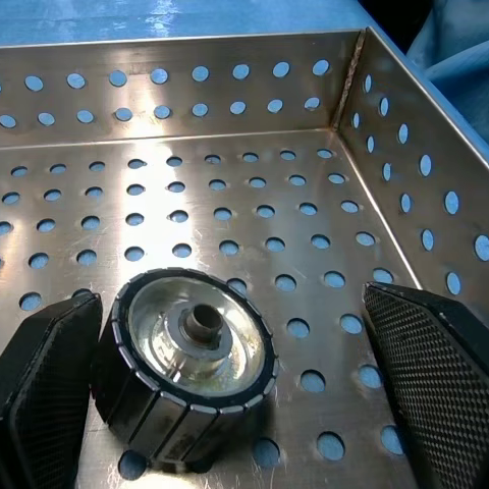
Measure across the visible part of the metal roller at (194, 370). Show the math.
Actual span ≈ 3.9 cm
Edge pixels: (92, 367), (276, 374)
Apparent span = √((276 - 92)² + (374 - 367)²) = 184 px
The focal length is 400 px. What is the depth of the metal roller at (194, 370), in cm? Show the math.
Depth = focal length · actual span / apparent span = 400 · 3.9 / 184 = 8.5 cm
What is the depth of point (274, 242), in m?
0.139
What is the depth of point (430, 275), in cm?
12.3
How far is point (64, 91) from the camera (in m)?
0.157
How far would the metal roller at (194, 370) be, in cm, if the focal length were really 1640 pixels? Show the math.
Depth = focal length · actual span / apparent span = 1640 · 3.9 / 184 = 34.8 cm
